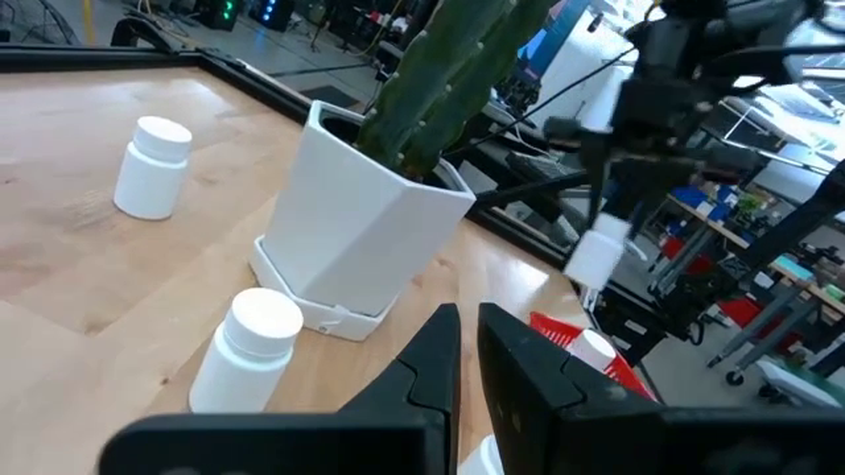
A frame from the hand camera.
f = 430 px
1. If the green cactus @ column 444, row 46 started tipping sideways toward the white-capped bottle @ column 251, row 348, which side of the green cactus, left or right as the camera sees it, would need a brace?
left
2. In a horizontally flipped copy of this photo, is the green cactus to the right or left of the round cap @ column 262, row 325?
left
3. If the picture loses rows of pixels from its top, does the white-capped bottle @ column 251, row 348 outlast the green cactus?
yes
